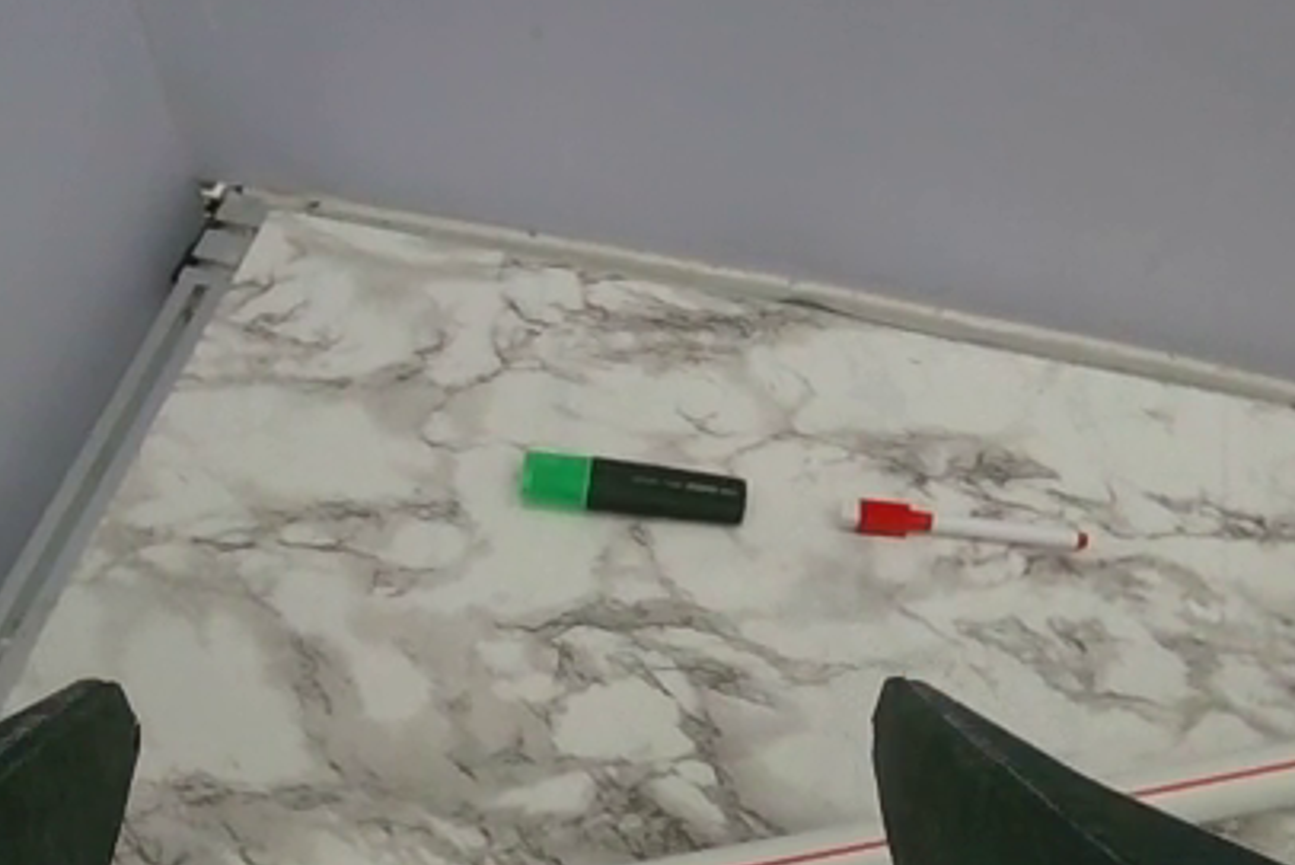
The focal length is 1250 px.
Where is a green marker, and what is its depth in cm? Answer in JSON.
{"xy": [559, 480], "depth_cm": 58.4}
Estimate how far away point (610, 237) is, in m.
0.68
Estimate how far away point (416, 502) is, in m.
0.59
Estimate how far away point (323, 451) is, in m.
0.61
